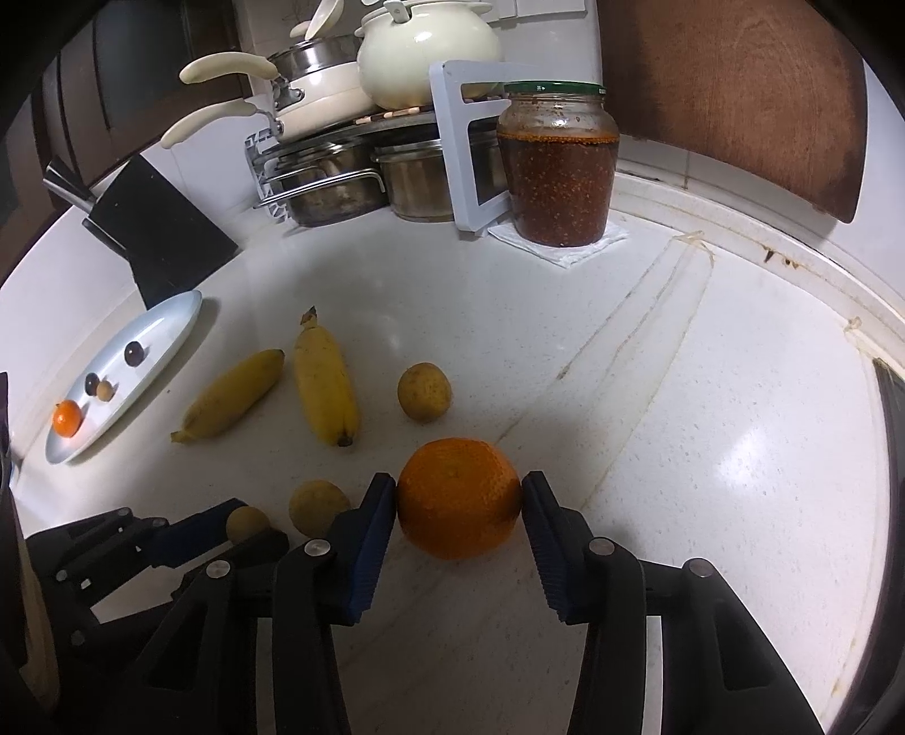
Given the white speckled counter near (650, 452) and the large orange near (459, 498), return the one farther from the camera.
The white speckled counter is deeper.

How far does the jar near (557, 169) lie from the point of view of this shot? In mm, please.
That's 217 mm.

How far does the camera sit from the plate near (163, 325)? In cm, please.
That's 31.1 cm.

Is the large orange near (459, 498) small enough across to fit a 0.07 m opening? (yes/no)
yes

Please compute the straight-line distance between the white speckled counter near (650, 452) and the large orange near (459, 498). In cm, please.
Roughly 9.8 cm in a straight line.

